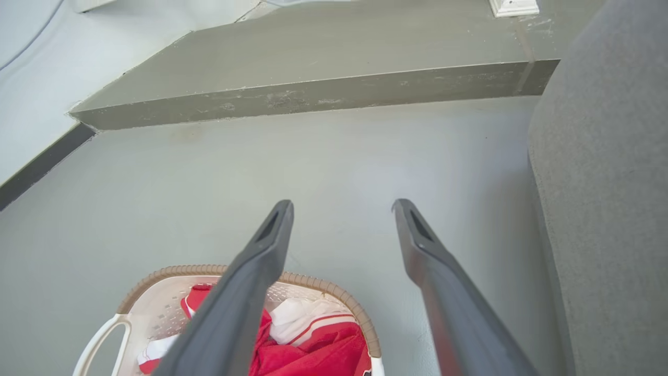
How far is pixel x=114, y=159 from me, looking through this camera in cm? Tell me briefly.
Pixel x=114, y=159 sits about 61.7 centimeters away.
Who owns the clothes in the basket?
The photo doesn't show who owns them, so I can't tell.
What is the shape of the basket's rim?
Rounded, curved
depth check: the raised step at x=313, y=96 vs pixel x=85, y=189, which is farther
Tell me briefly.
Pixel x=85, y=189, it's more distant.
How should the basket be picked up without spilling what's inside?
Hold it by its handles and keep it level while lifting.
